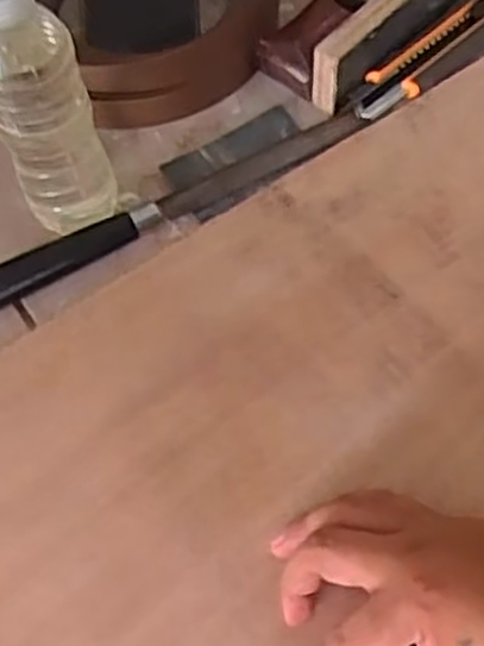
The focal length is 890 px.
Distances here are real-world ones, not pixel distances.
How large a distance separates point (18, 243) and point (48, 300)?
0.055 meters

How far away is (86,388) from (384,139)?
0.259 m

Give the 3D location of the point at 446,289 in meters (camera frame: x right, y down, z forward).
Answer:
(0.128, -0.021, 0.547)

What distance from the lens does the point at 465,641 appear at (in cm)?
39.8

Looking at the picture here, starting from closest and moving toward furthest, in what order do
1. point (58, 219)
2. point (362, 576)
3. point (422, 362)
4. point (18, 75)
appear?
point (362, 576), point (18, 75), point (422, 362), point (58, 219)

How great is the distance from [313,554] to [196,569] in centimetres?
7.5

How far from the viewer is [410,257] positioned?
22.07 inches

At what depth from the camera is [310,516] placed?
463 mm

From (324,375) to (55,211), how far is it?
19.6 cm

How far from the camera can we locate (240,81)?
0.636 metres

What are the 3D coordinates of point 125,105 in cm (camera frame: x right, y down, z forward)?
(-7.8, -14.9, 61.6)

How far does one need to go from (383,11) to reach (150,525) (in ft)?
1.210

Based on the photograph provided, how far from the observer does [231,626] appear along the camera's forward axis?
467 mm

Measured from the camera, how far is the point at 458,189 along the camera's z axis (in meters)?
0.581

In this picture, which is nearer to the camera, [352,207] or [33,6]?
[33,6]

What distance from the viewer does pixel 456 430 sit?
506mm

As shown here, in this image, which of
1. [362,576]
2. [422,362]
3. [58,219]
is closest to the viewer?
[362,576]

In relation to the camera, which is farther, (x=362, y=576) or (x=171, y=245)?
(x=171, y=245)

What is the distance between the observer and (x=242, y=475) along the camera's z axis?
1.651ft

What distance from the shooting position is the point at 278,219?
0.580m

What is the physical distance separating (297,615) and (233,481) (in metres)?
0.082

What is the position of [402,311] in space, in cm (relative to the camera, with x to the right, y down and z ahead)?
(9.9, -0.8, 54.2)
